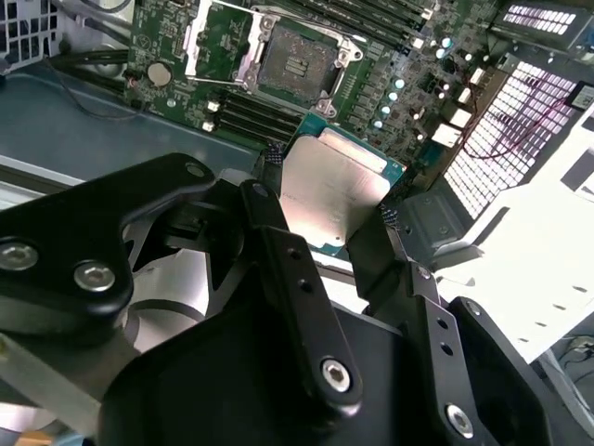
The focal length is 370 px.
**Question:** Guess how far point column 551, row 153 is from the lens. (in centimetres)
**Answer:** The depth is 22 cm.

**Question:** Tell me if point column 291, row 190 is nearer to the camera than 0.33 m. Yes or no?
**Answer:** Yes.

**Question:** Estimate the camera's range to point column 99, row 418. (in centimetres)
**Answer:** The camera is 5 cm from point column 99, row 418.

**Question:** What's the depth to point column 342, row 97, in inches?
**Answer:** Estimated at 14 in.

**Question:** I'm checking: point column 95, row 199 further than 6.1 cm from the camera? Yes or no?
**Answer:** Yes.

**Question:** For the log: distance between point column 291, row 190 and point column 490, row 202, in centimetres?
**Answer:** 18 cm or so.

